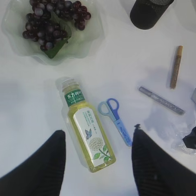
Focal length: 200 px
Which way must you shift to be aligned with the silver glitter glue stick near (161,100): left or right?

It's right for the silver glitter glue stick near (161,100).

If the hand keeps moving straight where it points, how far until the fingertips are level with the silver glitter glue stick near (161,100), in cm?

37.0 centimeters or so.

